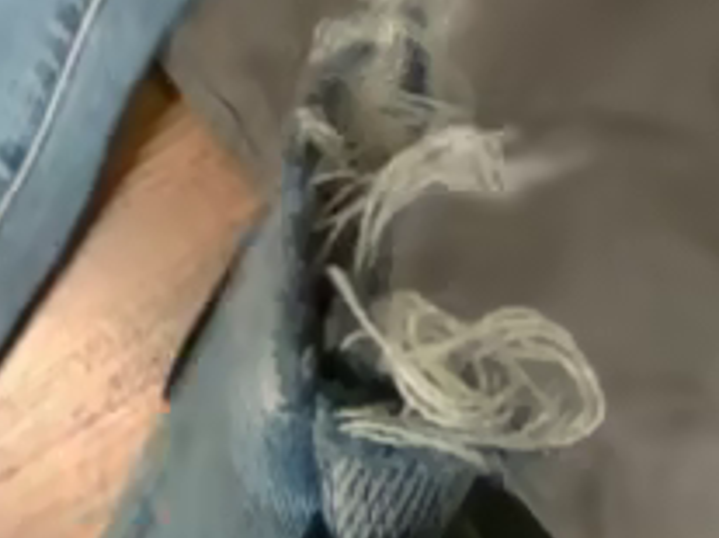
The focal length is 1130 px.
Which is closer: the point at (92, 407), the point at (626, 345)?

The point at (626, 345)

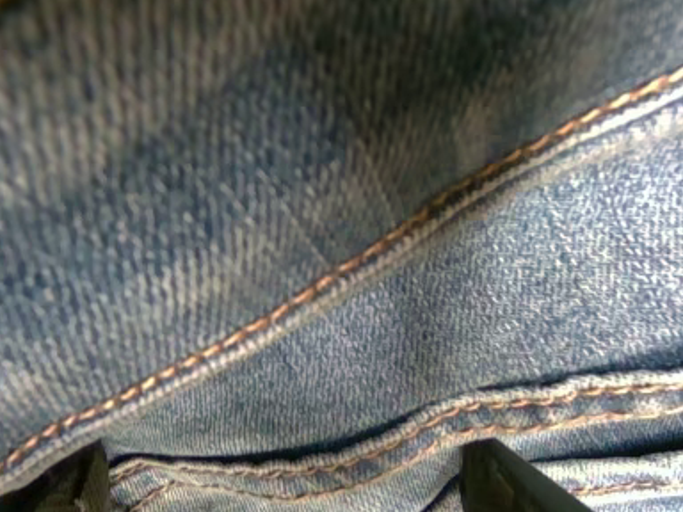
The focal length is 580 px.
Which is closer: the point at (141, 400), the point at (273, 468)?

The point at (141, 400)

